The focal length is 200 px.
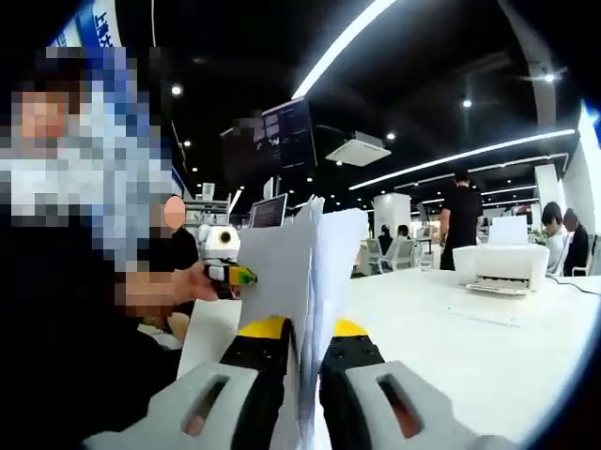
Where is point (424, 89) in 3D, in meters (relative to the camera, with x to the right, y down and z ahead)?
(1.682, -1.888, 1.792)

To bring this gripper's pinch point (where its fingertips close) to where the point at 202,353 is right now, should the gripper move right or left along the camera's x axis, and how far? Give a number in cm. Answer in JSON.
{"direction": "left", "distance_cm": 17.2}

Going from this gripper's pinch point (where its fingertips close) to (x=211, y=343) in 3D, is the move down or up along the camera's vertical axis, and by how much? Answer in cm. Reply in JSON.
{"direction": "down", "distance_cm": 15.2}

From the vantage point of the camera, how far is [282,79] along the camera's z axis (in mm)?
2007

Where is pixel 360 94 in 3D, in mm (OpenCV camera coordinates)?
(817, -1859, 2199)

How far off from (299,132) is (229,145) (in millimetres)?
458

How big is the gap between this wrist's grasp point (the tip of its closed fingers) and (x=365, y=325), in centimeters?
32.2

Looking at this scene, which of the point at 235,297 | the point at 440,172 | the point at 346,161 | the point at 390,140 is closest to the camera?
the point at 235,297

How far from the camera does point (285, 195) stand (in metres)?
0.884

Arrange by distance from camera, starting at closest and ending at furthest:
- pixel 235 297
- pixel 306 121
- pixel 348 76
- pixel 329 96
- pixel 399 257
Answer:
1. pixel 235 297
2. pixel 306 121
3. pixel 348 76
4. pixel 329 96
5. pixel 399 257

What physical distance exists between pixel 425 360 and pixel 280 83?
2.869 metres

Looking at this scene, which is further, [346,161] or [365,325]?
[346,161]

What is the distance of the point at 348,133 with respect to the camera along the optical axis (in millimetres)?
3001

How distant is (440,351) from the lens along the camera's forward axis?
0.220m

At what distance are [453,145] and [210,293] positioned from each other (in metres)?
4.507

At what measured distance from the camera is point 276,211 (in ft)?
2.972

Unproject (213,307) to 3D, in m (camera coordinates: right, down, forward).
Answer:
(-0.236, 0.216, 0.467)

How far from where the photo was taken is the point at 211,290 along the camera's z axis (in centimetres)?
33.4

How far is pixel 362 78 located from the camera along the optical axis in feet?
6.206

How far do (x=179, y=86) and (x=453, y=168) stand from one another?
5989 mm

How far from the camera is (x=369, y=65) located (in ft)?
5.407

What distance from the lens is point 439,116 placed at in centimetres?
223.7

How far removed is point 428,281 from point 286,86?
105.58 inches

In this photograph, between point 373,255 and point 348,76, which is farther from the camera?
point 373,255

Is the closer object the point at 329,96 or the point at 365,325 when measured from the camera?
the point at 365,325

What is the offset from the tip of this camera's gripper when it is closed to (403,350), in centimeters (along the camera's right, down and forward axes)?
(16.1, 15.1, 12.7)

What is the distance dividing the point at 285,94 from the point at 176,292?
2.817 meters
